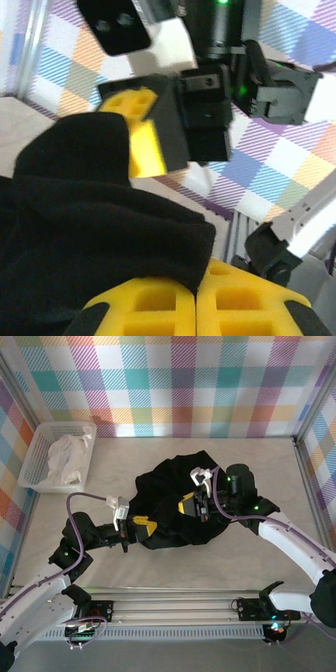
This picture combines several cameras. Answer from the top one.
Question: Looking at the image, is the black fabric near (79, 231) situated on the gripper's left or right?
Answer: left

